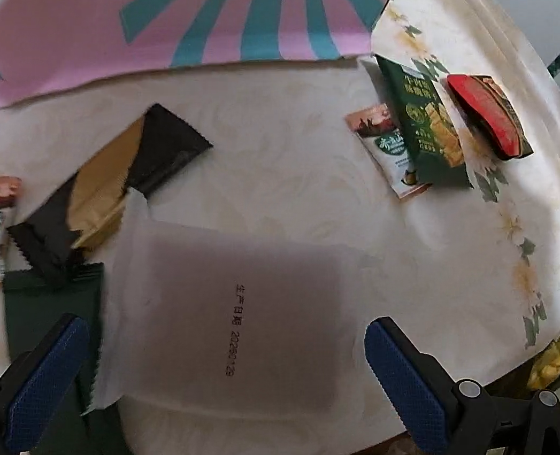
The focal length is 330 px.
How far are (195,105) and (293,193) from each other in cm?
7.0

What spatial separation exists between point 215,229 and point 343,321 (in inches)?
2.73

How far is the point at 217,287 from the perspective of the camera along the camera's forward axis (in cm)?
12.8

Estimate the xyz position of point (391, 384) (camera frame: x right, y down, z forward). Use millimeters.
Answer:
(37, 49, 91)

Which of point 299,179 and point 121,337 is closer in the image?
point 121,337

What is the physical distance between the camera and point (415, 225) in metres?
0.164

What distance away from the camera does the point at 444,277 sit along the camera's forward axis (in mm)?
158

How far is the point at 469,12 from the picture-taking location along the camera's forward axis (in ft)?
0.787

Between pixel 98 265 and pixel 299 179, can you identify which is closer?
pixel 98 265

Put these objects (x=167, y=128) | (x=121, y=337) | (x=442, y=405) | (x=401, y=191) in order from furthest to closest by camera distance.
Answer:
(x=401, y=191) → (x=167, y=128) → (x=121, y=337) → (x=442, y=405)

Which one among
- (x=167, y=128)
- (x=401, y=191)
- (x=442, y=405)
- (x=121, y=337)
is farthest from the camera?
(x=401, y=191)

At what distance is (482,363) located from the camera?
0.479ft

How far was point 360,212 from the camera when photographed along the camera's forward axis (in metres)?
0.159

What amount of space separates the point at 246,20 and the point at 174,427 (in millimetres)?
198

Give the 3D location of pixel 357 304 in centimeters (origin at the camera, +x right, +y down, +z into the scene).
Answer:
(3.6, 3.4, 14.3)

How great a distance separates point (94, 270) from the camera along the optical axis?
0.122 meters

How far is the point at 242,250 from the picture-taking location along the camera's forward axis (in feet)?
0.446

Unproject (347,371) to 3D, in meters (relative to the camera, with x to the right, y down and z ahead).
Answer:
(0.031, 0.062, 0.132)

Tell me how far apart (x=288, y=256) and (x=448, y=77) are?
189 millimetres

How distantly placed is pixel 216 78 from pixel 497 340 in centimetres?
22.0

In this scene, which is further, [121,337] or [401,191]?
[401,191]

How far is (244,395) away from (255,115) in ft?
0.441

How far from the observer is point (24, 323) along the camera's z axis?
10.5 centimetres
